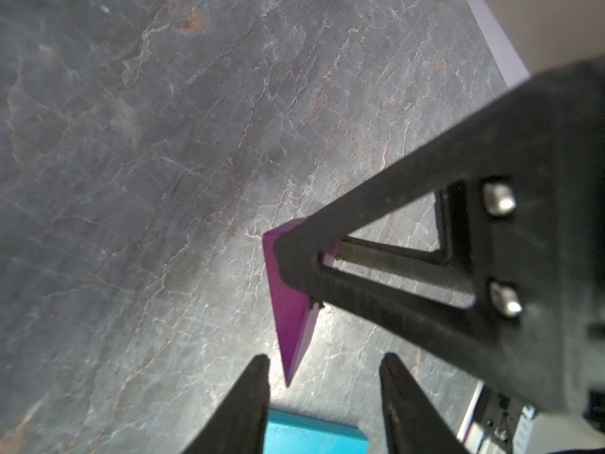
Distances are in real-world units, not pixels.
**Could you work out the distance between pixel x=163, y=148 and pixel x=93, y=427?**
It's about 0.147 metres.

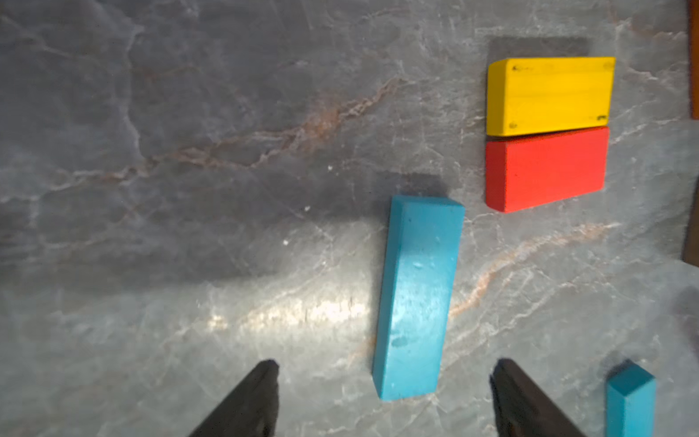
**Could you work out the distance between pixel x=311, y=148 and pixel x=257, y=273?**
It's about 0.053 metres.

